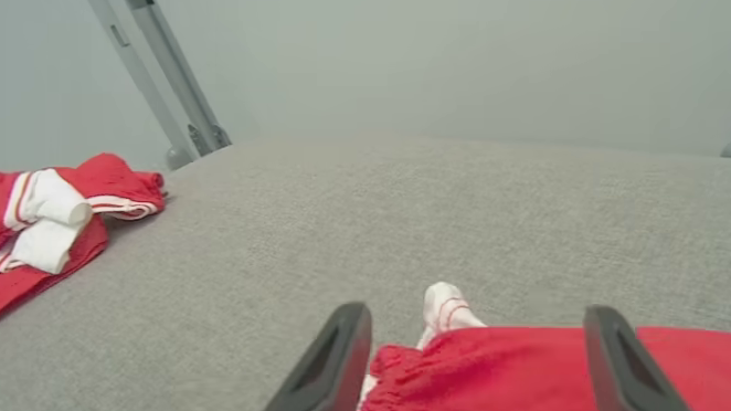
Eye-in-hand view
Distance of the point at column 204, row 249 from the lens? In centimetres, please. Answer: Approximately 39 centimetres
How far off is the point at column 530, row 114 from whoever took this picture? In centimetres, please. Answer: Approximately 70 centimetres
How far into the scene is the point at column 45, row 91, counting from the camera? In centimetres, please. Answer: Approximately 97 centimetres
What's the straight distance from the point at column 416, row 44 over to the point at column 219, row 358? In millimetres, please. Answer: Approximately 588 millimetres
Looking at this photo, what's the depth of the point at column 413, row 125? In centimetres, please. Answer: Approximately 85 centimetres
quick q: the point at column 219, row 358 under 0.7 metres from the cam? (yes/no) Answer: Yes
